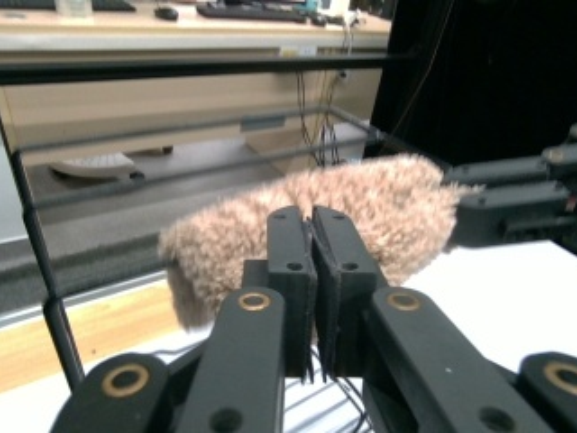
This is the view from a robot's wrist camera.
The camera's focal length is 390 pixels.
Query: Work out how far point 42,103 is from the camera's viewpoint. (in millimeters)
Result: Estimated at 1117 mm.
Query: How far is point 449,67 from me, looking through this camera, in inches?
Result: Roughly 57.7 in.
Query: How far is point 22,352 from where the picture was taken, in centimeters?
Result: Close to 38.4 cm.
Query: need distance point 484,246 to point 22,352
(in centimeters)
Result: Around 43.7 cm, point to point.
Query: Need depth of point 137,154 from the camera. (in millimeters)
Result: 1983 mm from the camera.
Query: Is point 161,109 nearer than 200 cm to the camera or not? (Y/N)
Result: Y
